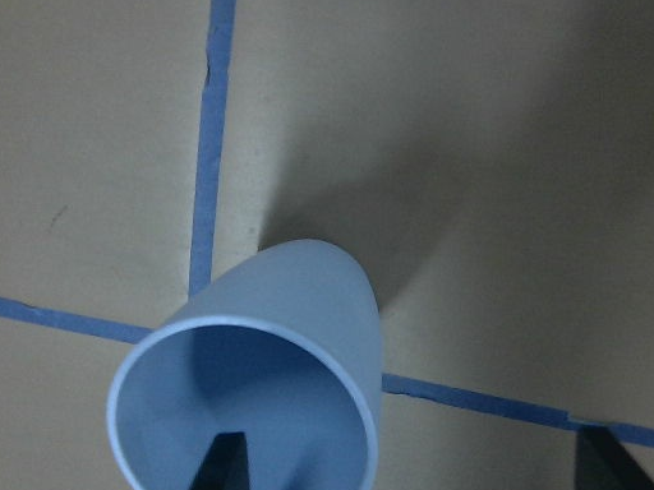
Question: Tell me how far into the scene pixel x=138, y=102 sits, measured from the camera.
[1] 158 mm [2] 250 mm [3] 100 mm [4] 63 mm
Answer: 2

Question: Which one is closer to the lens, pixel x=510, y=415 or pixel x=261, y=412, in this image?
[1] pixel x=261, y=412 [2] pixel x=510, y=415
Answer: 1

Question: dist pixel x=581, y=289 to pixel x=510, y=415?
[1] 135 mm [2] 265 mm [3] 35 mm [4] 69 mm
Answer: 4

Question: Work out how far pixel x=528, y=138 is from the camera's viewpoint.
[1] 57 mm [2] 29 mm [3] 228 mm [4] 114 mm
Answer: 3

